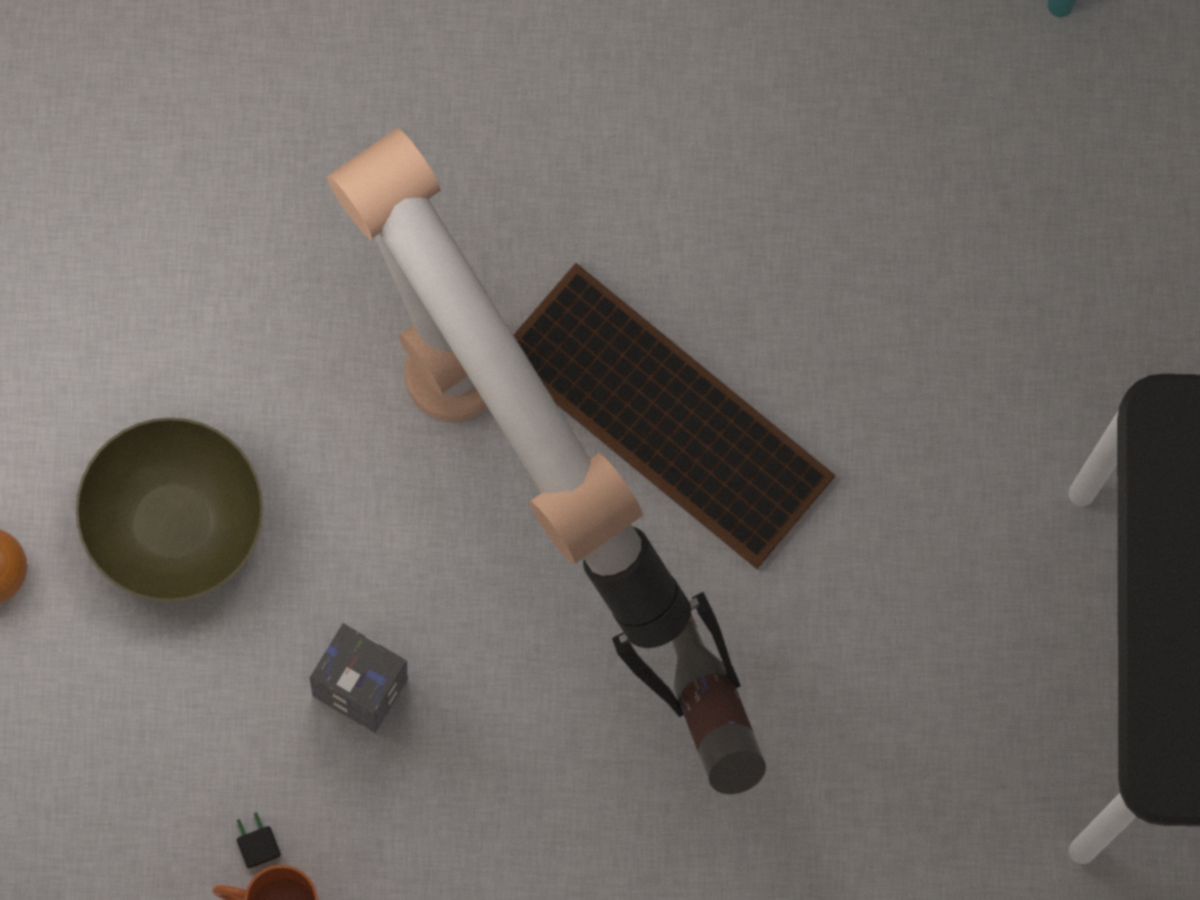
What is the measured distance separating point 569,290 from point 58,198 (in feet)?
1.816

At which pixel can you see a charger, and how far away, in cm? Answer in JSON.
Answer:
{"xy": [257, 844], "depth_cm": 523.4}

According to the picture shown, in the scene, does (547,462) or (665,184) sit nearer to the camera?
(547,462)

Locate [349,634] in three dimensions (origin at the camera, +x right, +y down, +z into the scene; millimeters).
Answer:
(-256, 189, 5169)

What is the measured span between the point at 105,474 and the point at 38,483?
80 millimetres

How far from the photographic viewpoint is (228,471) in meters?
5.299

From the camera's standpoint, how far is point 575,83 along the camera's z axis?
5.425m

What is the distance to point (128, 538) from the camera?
5.302m

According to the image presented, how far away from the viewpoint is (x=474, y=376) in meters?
4.933

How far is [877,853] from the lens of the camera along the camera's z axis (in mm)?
5267

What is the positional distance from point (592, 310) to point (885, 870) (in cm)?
66.7

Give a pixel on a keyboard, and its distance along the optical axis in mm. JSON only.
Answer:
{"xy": [670, 417], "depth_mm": 5339}

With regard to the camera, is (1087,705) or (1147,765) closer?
(1147,765)

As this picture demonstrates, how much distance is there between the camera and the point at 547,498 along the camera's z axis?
493.3 centimetres

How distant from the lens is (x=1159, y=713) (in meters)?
4.839

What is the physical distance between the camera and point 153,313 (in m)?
5.359

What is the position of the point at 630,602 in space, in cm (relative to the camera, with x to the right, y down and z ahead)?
(3.0, 15.1, 501.0)

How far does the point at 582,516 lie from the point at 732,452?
444 millimetres
